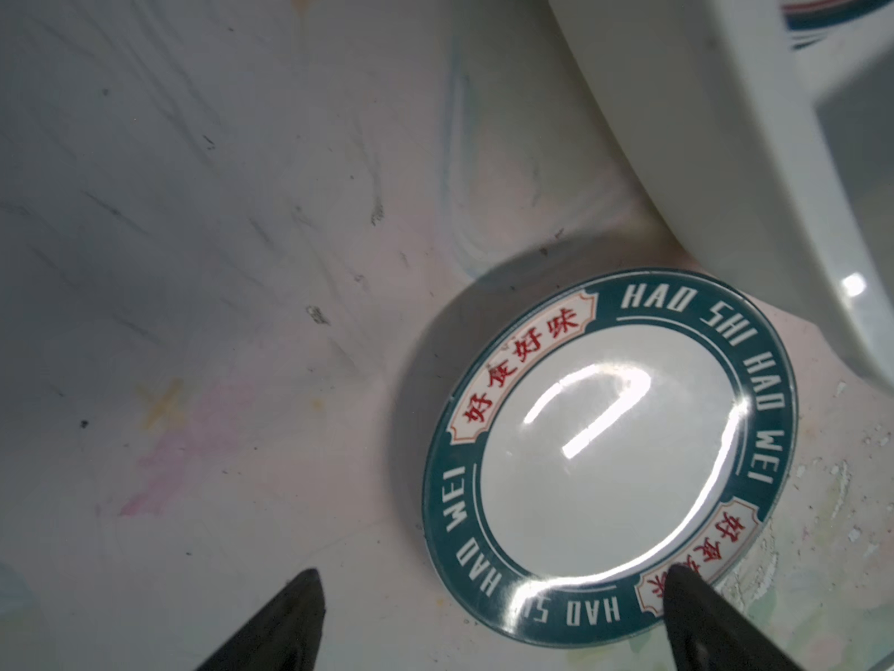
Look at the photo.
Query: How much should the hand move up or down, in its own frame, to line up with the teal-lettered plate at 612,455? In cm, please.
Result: 3.4 down
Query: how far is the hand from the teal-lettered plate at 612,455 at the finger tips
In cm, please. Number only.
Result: 11.3
